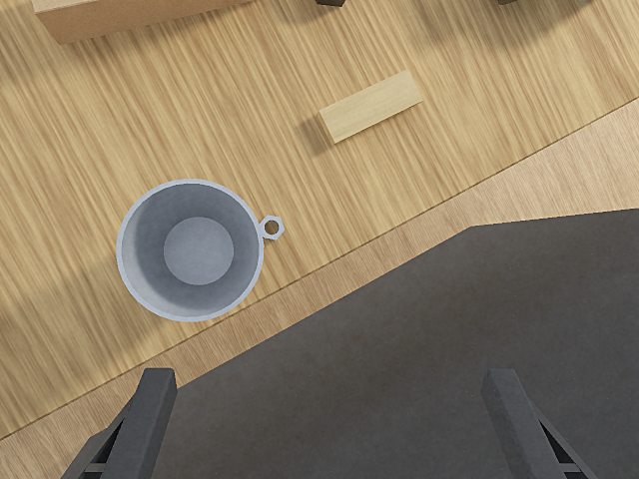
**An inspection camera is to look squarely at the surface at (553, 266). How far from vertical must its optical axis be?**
90 deg

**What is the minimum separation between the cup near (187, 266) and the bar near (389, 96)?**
113mm

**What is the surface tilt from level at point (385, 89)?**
0 deg

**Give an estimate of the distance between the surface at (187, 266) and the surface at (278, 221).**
83mm

